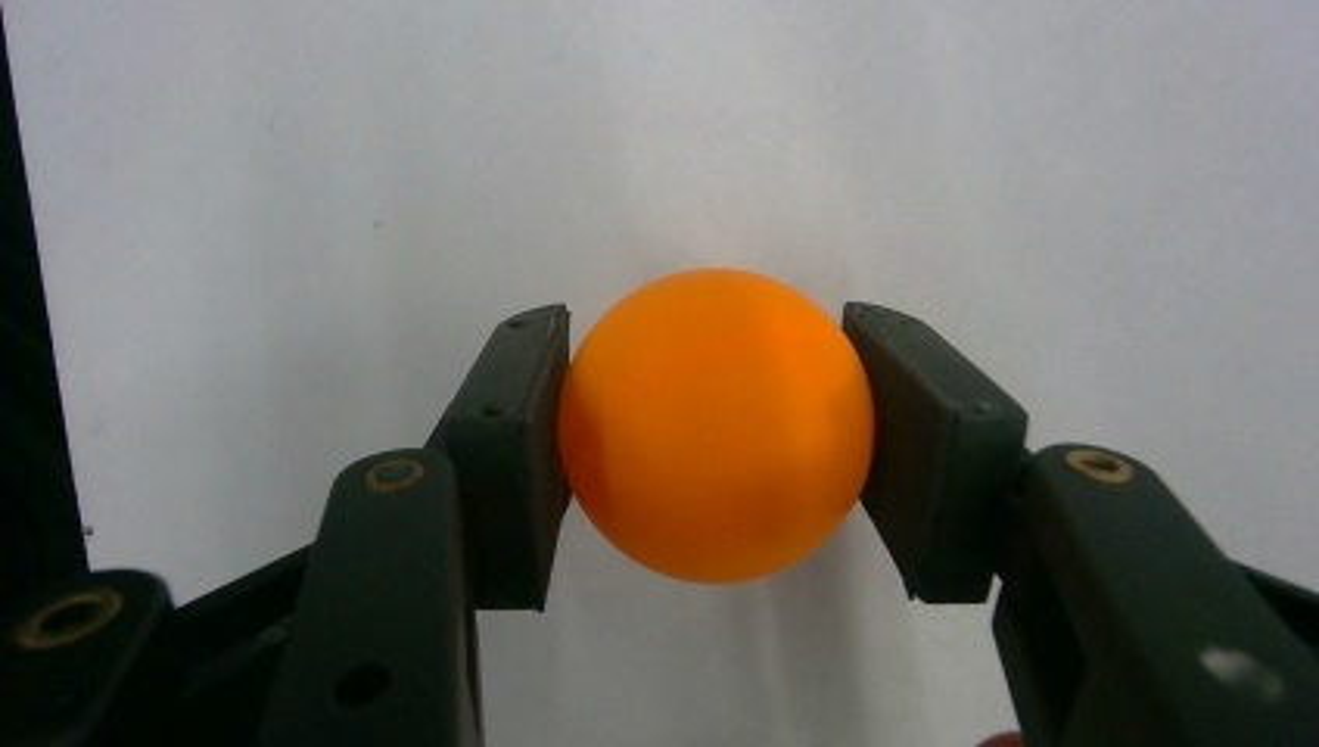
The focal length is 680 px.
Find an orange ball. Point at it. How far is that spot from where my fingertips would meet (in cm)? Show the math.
Where the fingertips would meet: at (711, 412), depth: about 11.2 cm
Orange ball: at (717, 412), depth: about 8.6 cm
Ahead = object depth - fingertip depth = 8.6 - 11.2 = -2.6 cm
Right of the fingertips: about -0.1 cm
Down from the fingertips: about -0.2 cm
Total distance = sqrt(ahead^2 + right^2 + down^2) = sqrt((-2.6)^2 + (-0.1)^2 + (-0.2)^2) = 2.6 cm
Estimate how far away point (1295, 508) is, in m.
0.116
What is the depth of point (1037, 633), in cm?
7.0
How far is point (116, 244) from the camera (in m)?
0.132
